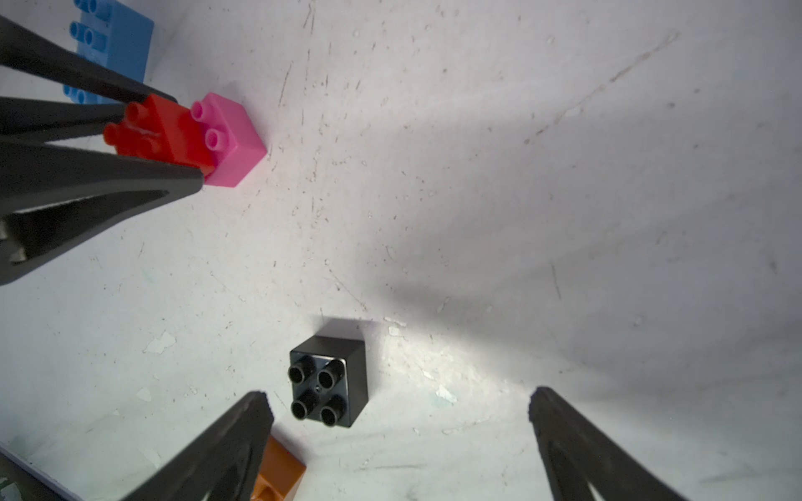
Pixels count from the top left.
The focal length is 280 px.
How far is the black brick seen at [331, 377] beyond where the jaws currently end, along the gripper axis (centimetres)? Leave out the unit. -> 2.3
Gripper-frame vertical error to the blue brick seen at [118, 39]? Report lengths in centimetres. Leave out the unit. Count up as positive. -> 11.5
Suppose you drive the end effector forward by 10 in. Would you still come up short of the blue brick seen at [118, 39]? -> No
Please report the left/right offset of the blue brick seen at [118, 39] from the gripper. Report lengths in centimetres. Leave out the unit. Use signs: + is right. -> -16.3
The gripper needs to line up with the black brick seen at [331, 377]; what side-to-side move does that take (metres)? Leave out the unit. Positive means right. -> -0.029
